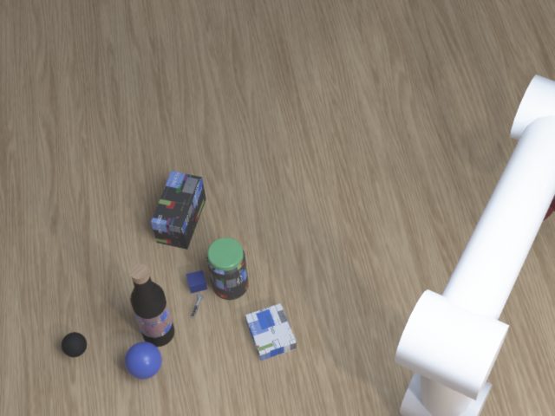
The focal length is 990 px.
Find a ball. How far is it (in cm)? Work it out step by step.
Location: (74, 344)
Endpoints: (62, 344), (86, 344)
Span in the image = 86 - 62 = 24 px
True span ~ 4.3 cm
Distance = focal length * true span / span in the image = 990 * 4.3 / 24 = 177.4 cm
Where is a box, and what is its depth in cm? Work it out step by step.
Location: (270, 332)
Endpoints: (263, 309), (279, 354)
Span in the image = sqrt((279 - 263)**2 + (354 - 309)**2) = 48 px
True span ~ 8.8 cm
Distance = focal length * true span / span in the image = 990 * 8.8 / 48 = 181.5 cm
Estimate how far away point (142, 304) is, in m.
1.695
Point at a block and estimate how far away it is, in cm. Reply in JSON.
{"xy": [197, 281], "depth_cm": 186.2}
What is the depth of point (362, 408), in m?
1.741
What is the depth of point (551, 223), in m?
1.931
